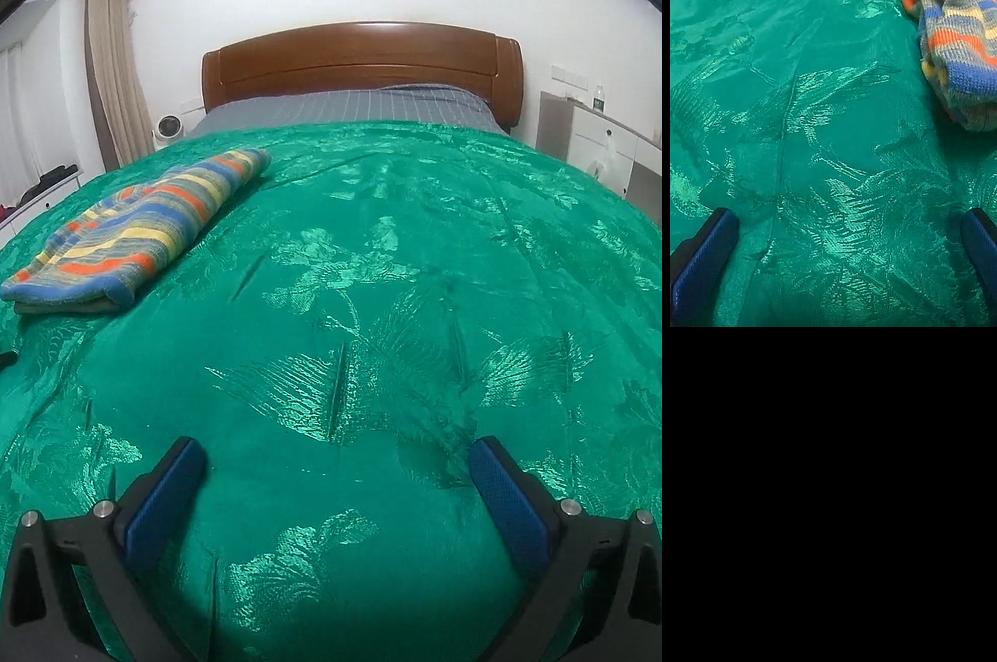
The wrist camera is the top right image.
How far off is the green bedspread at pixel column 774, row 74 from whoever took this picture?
I'd estimate 5 in.
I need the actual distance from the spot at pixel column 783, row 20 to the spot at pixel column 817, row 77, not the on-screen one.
Roughly 3 in.
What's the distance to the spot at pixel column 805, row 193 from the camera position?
Somewhere near 4 in.
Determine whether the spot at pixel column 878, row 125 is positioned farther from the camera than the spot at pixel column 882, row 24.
No.
